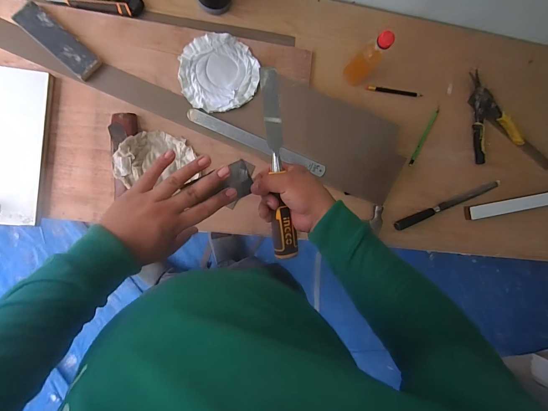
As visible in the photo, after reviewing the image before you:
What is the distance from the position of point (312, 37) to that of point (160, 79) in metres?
0.385

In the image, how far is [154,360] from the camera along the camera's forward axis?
0.812 feet

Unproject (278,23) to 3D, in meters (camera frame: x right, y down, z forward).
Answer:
(0.011, -0.450, 0.744)

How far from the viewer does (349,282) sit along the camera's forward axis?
39.4 centimetres

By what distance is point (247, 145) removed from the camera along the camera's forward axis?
69.6cm

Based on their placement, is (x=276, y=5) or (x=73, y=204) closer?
(x=73, y=204)

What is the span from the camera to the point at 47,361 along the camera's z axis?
11.86 inches

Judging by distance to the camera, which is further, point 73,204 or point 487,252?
point 487,252

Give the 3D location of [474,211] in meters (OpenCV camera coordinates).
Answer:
(0.521, 0.015, 0.784)

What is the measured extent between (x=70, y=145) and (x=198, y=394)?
0.639 meters

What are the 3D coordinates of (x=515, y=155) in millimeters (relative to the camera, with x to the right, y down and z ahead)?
(660, -136, 823)

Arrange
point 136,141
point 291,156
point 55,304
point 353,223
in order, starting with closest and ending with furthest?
point 55,304 → point 353,223 → point 136,141 → point 291,156

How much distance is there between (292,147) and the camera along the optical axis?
757mm

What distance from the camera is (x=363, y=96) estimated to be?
76.0cm

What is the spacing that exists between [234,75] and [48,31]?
0.387 m

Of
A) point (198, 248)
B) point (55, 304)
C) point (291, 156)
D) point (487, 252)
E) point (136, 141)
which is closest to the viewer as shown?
point (55, 304)

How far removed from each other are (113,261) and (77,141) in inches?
17.42

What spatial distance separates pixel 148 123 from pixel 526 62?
3.323ft

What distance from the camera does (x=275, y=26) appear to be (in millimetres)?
742

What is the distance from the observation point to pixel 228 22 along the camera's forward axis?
0.717 meters

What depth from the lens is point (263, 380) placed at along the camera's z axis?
0.207 metres

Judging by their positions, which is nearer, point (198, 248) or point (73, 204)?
point (73, 204)

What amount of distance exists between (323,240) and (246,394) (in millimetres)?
234
